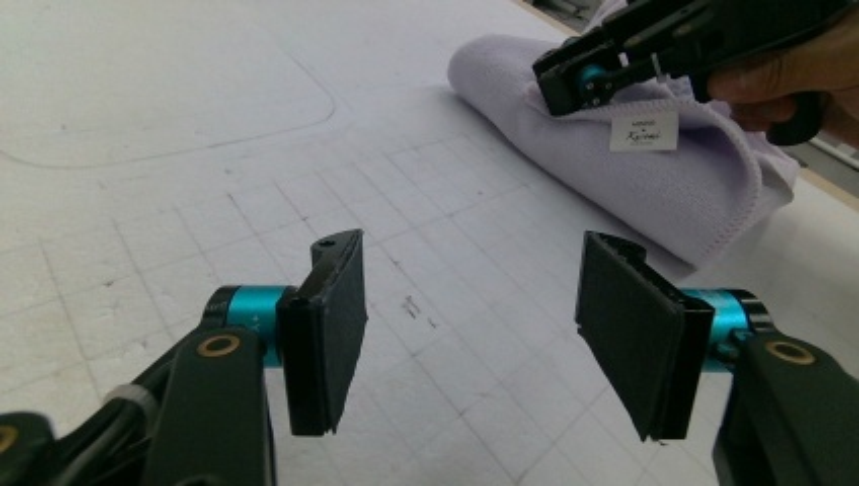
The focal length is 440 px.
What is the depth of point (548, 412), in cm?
14.6
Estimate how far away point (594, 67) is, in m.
0.21
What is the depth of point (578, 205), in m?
0.24
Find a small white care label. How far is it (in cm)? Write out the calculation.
Pixel: (643, 132)
Edge pixels: (644, 114), (644, 150)
Span in the image = 150 - 114 = 36 px
Physical span ≈ 1.7 cm
Distance = focal length * physical span / span in the image = 440 * 1.7 / 36 = 20.8 cm
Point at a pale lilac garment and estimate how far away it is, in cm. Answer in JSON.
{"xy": [689, 195], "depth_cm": 20.2}
